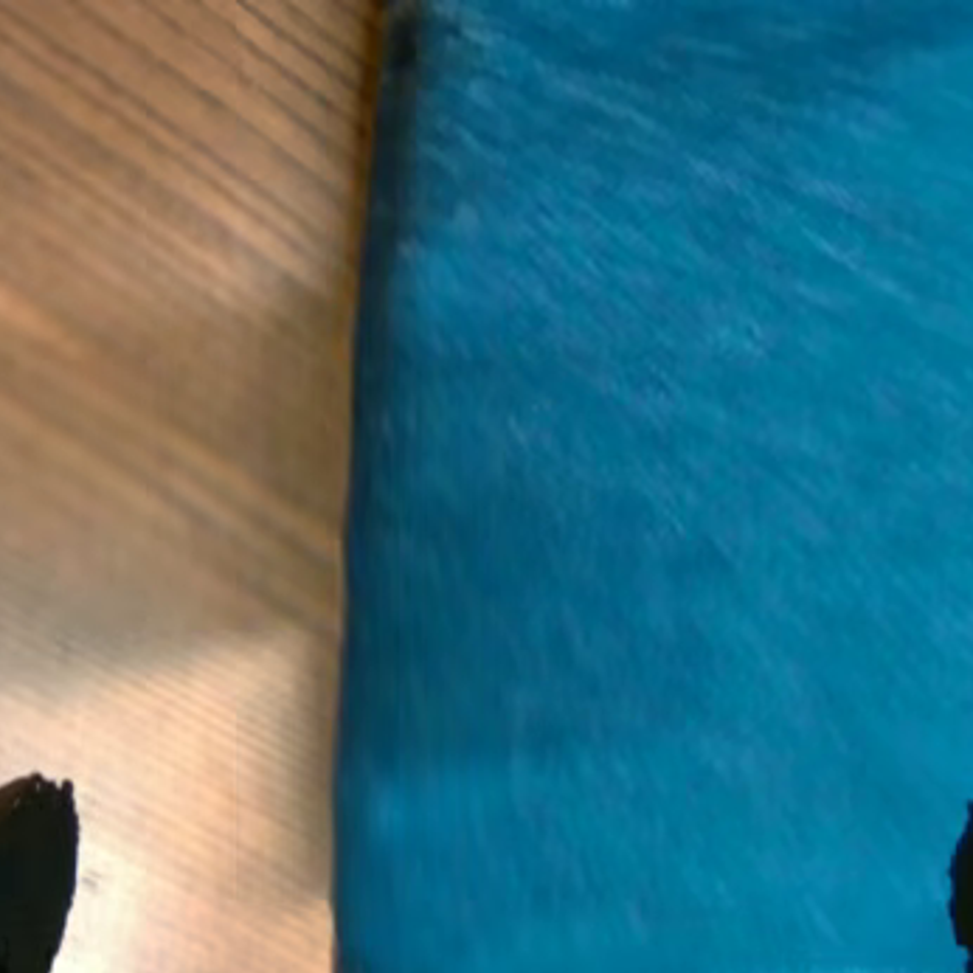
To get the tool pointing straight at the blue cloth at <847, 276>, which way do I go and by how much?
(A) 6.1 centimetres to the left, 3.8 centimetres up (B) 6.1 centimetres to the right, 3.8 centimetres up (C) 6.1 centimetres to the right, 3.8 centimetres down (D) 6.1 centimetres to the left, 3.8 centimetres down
B
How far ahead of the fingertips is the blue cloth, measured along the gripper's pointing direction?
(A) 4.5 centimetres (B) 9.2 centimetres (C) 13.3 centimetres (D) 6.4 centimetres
B
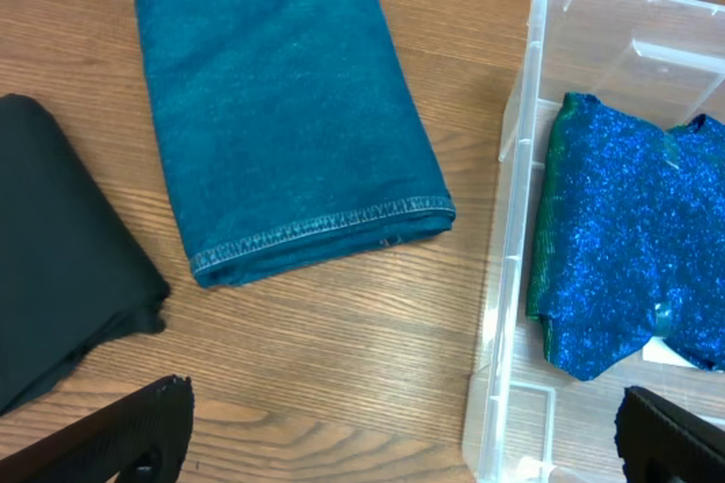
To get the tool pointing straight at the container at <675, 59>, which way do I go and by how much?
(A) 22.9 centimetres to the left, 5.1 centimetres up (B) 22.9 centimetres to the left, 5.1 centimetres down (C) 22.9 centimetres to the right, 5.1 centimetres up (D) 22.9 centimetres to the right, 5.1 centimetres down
C
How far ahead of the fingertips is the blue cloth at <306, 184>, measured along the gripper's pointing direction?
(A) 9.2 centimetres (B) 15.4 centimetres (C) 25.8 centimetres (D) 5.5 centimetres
C
